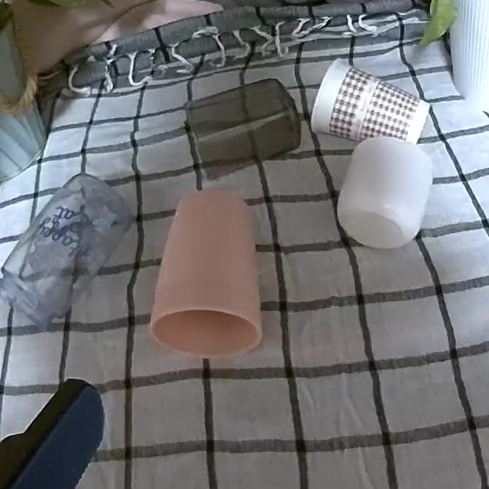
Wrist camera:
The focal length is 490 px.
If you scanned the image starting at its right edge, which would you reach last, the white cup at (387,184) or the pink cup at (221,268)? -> the pink cup
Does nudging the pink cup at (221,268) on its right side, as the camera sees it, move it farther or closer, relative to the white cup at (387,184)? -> farther
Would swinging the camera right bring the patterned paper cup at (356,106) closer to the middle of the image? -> yes
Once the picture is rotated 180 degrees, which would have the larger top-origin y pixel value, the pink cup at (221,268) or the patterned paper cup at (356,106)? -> the patterned paper cup
